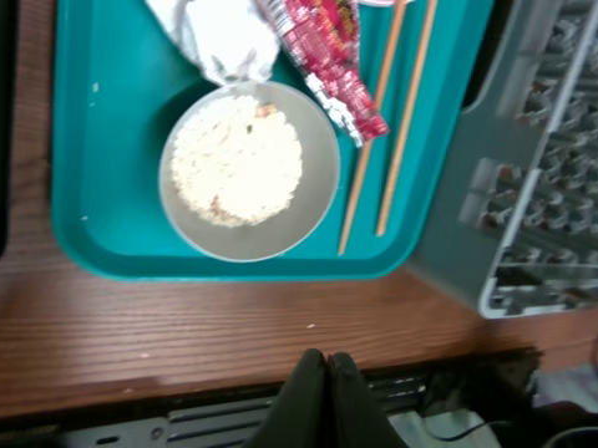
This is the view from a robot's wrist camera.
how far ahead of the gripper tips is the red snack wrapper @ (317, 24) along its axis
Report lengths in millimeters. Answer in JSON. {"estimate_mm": 222}
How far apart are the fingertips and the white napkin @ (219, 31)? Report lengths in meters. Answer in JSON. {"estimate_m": 0.218}
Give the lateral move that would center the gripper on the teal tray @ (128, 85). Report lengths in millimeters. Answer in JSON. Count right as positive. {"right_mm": -124}
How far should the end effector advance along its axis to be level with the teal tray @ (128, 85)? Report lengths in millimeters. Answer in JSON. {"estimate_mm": 193}
